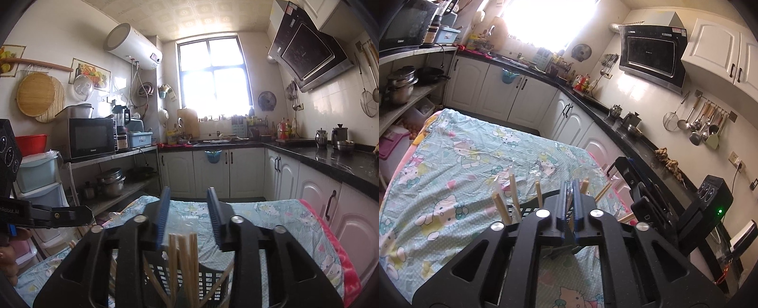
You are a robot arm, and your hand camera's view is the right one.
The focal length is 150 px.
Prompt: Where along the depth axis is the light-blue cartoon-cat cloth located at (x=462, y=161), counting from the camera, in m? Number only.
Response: 0.327

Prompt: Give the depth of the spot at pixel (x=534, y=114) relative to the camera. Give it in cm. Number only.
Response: 166.0

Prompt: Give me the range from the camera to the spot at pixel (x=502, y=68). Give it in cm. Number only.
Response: 119.0

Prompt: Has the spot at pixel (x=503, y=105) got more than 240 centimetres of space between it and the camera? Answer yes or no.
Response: No

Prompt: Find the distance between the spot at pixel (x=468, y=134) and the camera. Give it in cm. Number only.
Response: 41.7

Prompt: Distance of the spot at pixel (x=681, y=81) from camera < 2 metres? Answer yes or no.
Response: Yes

